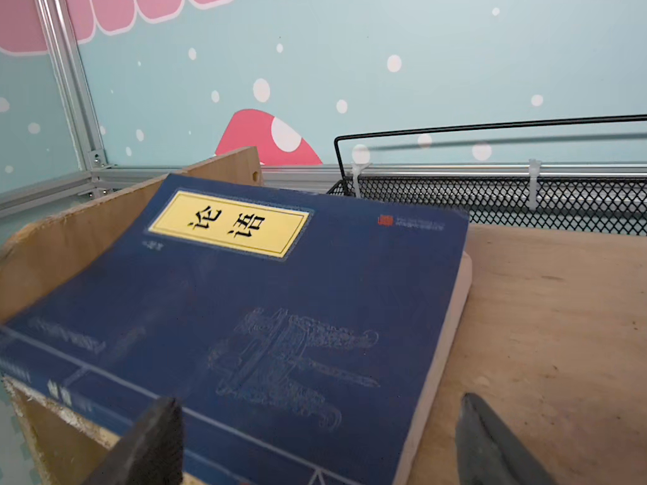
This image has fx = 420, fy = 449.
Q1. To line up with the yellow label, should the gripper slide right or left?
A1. left

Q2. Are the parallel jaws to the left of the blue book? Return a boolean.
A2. false

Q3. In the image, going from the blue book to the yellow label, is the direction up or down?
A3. up

